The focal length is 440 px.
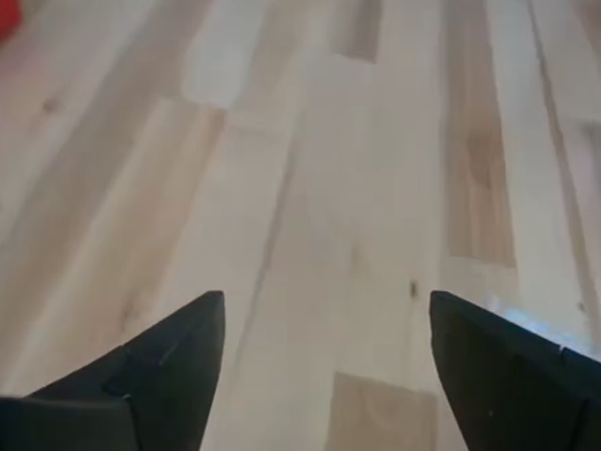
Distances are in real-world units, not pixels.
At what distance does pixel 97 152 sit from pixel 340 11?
22.2 centimetres

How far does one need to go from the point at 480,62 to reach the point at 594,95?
8.7cm

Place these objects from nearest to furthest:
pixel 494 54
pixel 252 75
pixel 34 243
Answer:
1. pixel 34 243
2. pixel 252 75
3. pixel 494 54

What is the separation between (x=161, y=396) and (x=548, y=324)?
0.210 m

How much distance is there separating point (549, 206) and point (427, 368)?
0.442 feet

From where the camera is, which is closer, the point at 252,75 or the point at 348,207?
the point at 348,207

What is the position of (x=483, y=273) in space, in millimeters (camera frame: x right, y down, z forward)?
(96, 25, 227)

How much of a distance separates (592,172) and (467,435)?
0.257 meters

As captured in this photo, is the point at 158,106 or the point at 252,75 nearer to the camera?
the point at 158,106

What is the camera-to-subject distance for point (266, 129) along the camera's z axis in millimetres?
267

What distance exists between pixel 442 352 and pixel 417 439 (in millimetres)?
103

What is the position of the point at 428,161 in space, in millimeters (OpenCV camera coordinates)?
(78, -39, 268)

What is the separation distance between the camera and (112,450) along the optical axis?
0.050 metres

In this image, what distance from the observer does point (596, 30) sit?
1.248 feet

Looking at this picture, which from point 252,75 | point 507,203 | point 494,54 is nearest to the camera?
point 507,203

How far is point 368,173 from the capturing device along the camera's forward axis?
257mm

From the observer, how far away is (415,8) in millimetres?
364

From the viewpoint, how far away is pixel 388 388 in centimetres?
18.9

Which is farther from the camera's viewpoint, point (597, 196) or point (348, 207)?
point (597, 196)

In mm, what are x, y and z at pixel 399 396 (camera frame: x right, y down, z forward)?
(43, 74, 187)

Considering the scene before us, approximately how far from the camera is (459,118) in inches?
11.57

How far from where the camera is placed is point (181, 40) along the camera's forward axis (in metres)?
0.305

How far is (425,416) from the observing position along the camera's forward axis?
184mm
